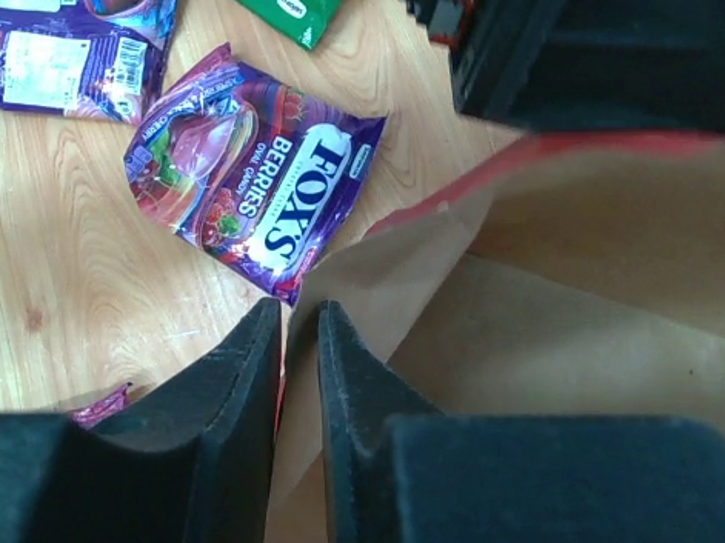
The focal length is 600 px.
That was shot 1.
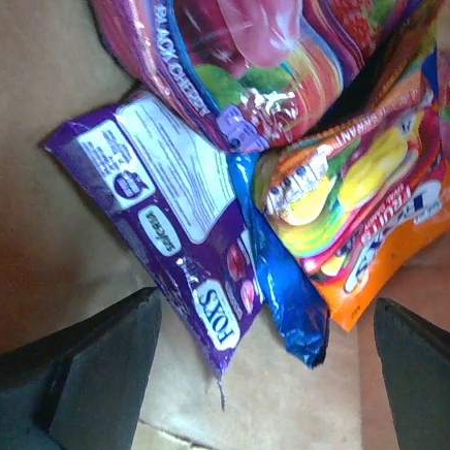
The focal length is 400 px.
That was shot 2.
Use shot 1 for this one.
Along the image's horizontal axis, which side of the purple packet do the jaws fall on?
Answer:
Right
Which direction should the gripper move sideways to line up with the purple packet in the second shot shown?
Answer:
Left
